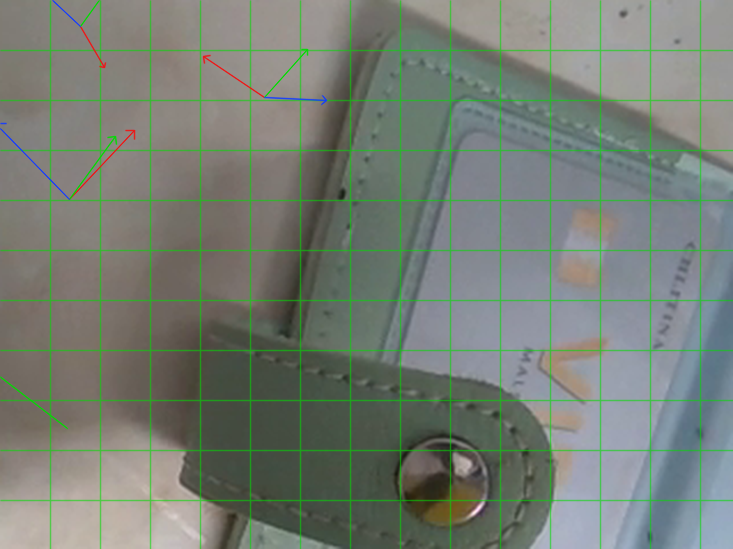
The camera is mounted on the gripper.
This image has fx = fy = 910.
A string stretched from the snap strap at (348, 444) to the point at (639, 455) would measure 7.5 centimetres.
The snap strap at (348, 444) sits 10.2 centimetres from the camera.
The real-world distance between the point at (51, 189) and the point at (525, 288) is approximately 7.1 centimetres.
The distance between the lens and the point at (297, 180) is 12.3 centimetres.
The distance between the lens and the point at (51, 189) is 10.6 centimetres.
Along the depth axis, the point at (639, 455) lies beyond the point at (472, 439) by 6.0 centimetres.
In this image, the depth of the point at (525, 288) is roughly 14.0 centimetres.
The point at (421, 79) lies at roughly 12.9 centimetres from the camera.
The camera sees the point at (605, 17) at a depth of 14.6 centimetres.
